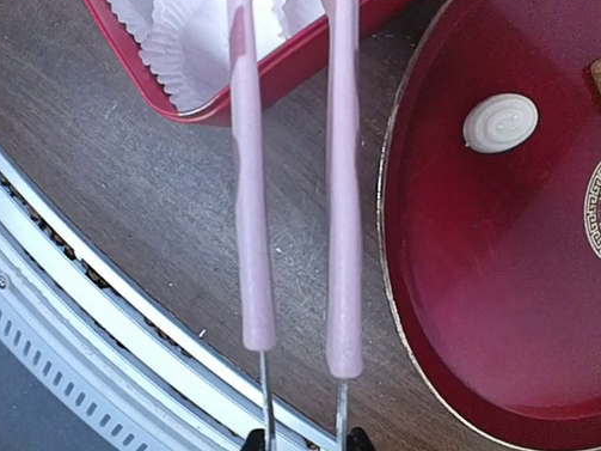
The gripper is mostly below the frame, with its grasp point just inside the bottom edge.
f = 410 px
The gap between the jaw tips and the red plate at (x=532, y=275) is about 6 in.
